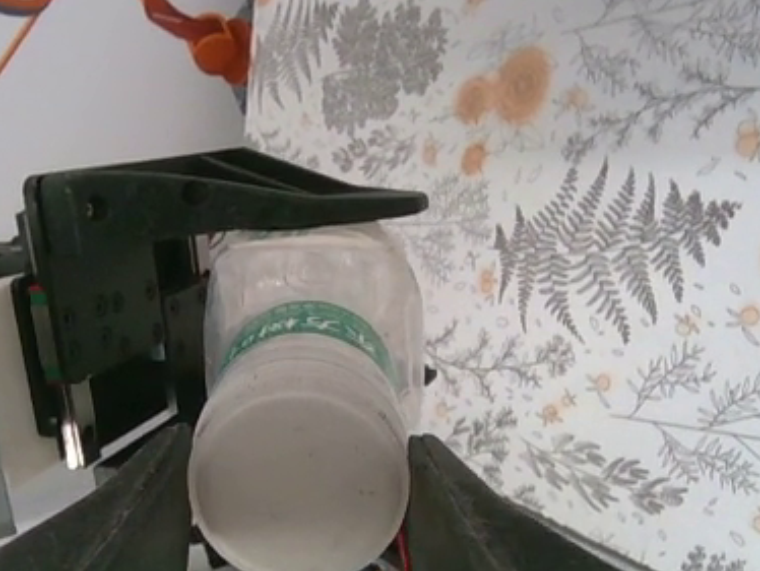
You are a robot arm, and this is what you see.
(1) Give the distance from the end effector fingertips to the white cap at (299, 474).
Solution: 1.3 cm
